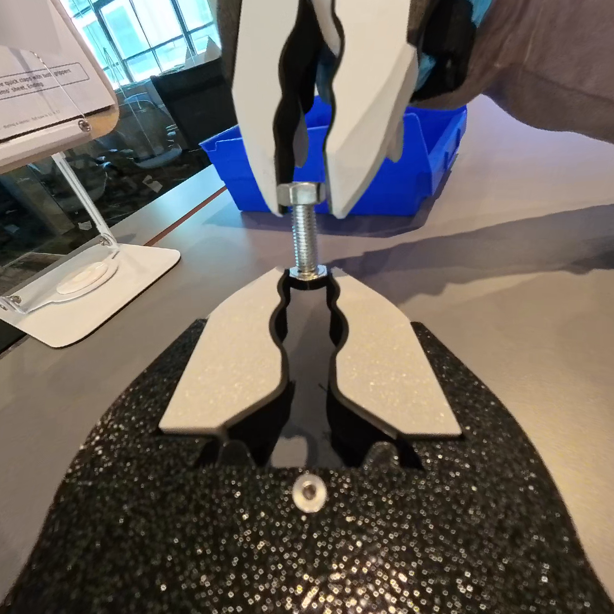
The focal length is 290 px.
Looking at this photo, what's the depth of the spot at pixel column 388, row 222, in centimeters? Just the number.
31.8

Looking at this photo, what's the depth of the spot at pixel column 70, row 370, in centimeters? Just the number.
26.1

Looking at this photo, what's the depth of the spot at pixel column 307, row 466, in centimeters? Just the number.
15.9

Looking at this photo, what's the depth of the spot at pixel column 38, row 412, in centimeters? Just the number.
23.3

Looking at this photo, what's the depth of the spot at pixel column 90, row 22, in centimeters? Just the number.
425.9

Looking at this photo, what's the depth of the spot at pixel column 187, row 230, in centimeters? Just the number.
43.7

